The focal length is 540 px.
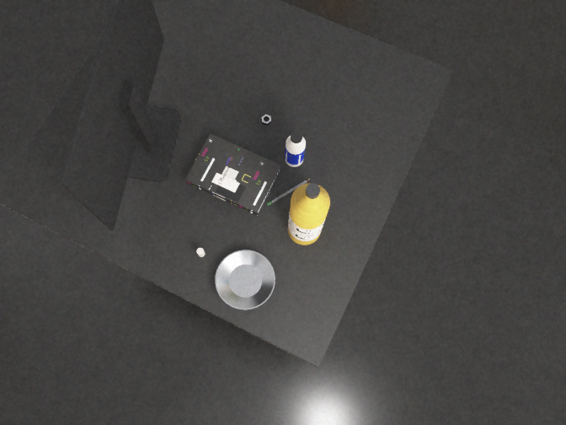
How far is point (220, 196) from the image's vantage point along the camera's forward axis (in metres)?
1.439

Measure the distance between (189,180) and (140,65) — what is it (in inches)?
12.54

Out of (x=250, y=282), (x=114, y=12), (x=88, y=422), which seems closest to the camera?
(x=114, y=12)

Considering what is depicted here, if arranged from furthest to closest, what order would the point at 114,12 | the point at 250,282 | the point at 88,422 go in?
the point at 88,422 → the point at 250,282 → the point at 114,12

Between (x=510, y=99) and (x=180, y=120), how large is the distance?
1724 mm

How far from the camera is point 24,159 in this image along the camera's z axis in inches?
58.13

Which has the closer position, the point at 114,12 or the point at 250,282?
the point at 114,12

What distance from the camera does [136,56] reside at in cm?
130.1

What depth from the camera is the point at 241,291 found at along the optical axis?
1.379 meters

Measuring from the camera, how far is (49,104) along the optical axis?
250.6 cm

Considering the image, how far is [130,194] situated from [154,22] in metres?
0.459

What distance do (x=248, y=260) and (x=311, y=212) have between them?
0.290 metres

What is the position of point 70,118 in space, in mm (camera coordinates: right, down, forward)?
(-610, -269, 1517)

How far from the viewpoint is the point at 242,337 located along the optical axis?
2.212 metres

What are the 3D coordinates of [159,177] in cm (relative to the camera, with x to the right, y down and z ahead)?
(-33.8, -9.6, 145.9)

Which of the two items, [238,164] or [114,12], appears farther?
[238,164]

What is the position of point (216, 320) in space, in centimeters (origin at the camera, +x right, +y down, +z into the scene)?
(-27.6, 44.7, 223.0)

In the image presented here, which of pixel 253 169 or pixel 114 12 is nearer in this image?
pixel 114 12

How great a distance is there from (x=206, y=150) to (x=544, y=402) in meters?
1.689

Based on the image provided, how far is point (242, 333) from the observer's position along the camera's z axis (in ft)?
7.273

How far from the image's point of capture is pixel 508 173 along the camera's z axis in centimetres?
244.9

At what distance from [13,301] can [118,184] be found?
4.114 feet

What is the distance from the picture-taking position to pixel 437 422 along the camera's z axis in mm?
2136
